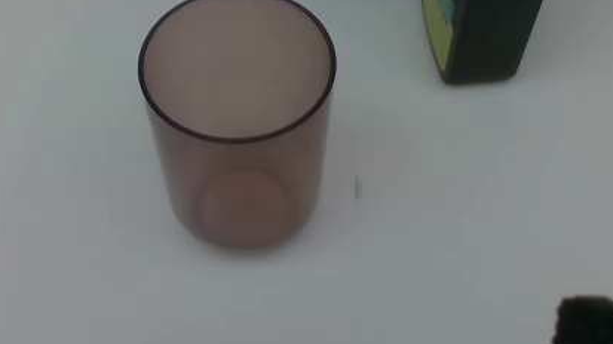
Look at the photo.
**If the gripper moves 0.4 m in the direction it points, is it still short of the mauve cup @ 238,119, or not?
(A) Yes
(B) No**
B

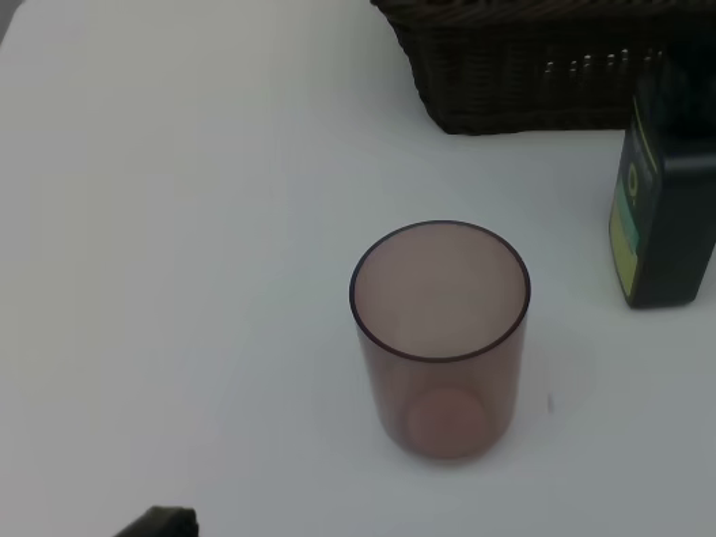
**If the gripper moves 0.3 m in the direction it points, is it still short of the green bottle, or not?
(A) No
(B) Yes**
A

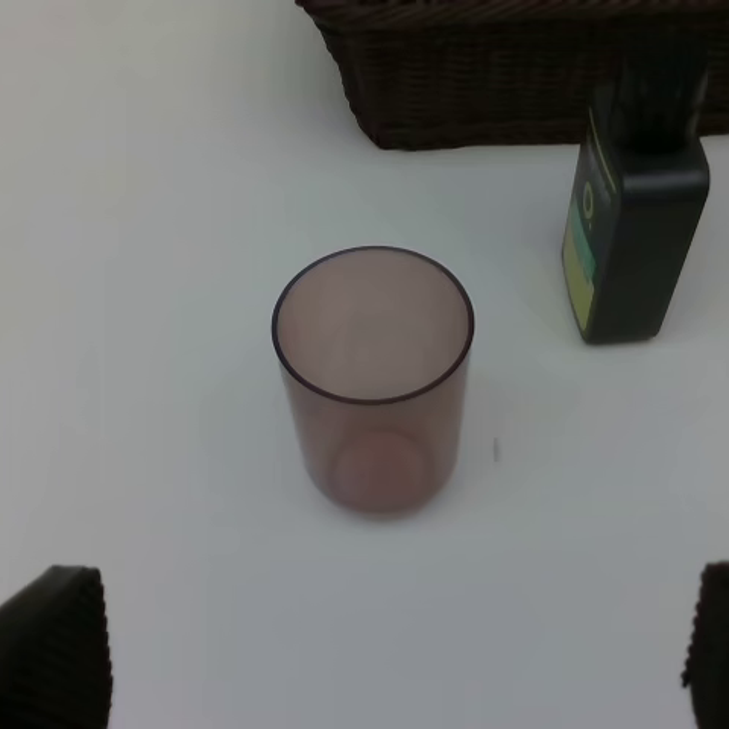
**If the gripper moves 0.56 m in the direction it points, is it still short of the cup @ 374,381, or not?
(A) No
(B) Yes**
A

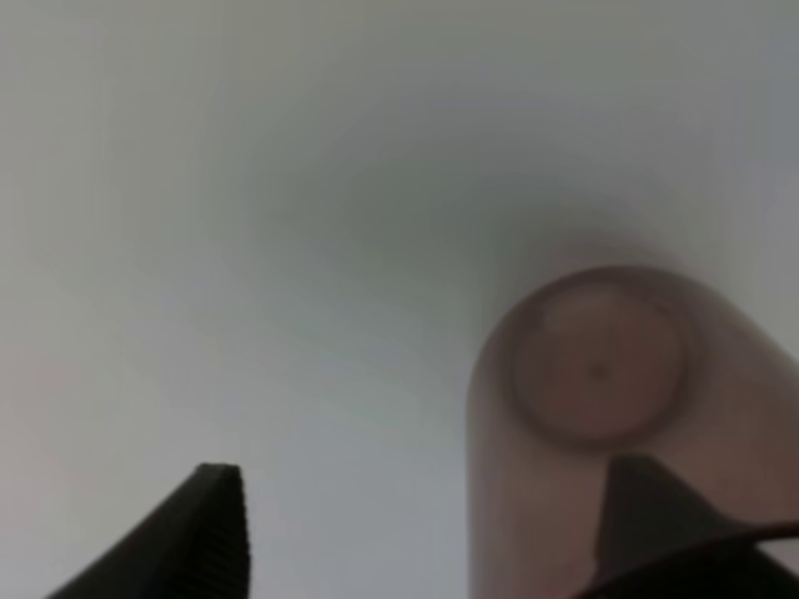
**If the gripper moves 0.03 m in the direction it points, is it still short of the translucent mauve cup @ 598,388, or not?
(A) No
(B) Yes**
B

